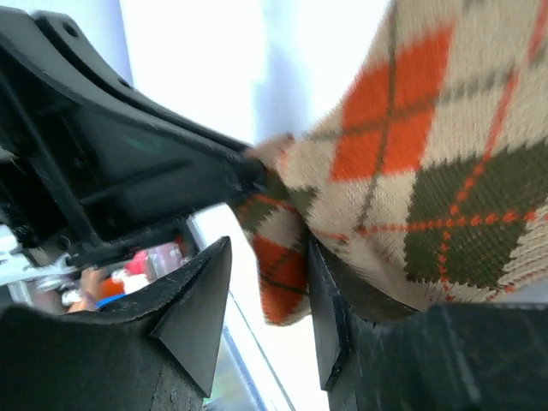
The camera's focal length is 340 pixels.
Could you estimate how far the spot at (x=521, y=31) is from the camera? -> 69mm
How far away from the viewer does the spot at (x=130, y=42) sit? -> 564mm
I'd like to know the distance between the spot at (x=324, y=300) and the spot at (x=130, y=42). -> 618mm
